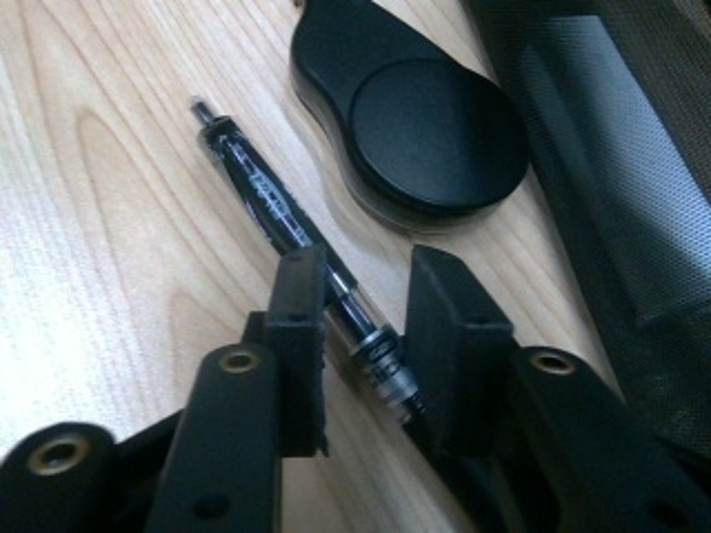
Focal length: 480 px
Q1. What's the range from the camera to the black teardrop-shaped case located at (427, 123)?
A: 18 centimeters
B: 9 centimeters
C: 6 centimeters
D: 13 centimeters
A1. D

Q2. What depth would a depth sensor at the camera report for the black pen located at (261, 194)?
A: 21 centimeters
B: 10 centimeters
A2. B

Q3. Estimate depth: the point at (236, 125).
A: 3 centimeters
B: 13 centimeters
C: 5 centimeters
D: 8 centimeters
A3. B

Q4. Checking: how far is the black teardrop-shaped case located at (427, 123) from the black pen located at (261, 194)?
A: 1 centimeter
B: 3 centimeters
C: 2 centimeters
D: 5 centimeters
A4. D

